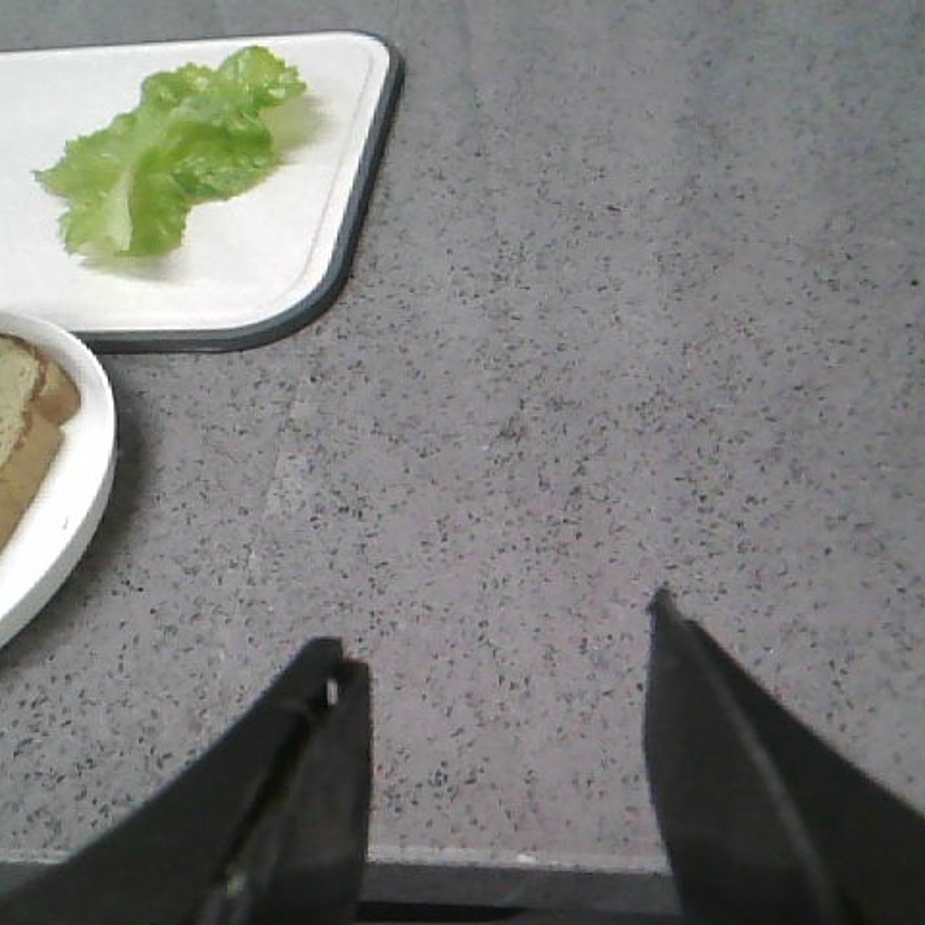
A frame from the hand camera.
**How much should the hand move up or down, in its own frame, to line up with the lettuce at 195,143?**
up 1.7 in

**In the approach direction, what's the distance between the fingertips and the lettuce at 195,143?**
14.6 in

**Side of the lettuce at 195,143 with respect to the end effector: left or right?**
left

